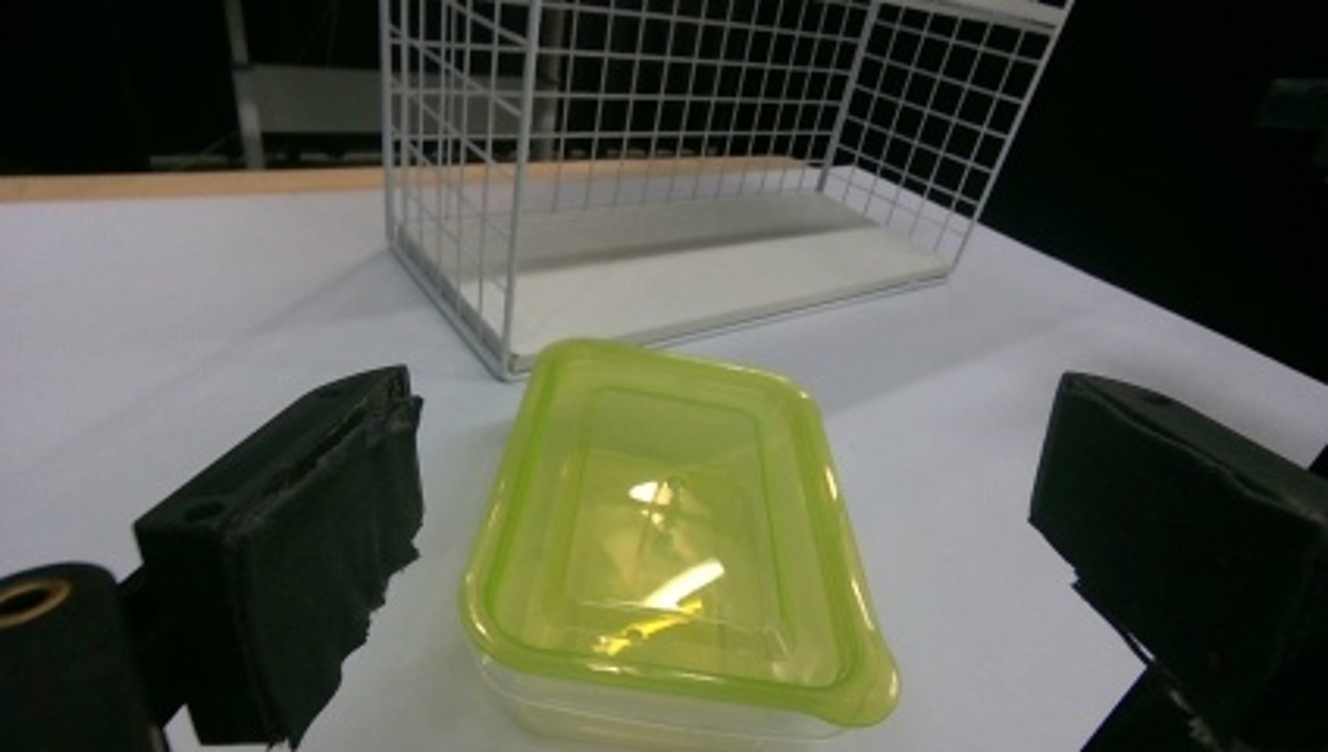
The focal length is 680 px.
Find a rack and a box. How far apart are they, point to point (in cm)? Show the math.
Rack: pixel (690, 173), depth ≈ 62.5 cm
Box: pixel (674, 543), depth ≈ 25.9 cm
Difference in the image plane ≈ 25.0 cm
Depth difference = 62.5 - 25.9 = 36.6 cm
Total distance = √(difference in the image plane² + depth difference²) = √(25.0² + 36.6²) = 44.3 cm
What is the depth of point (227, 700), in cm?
6.2
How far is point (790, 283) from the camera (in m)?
0.46
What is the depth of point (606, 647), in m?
0.22
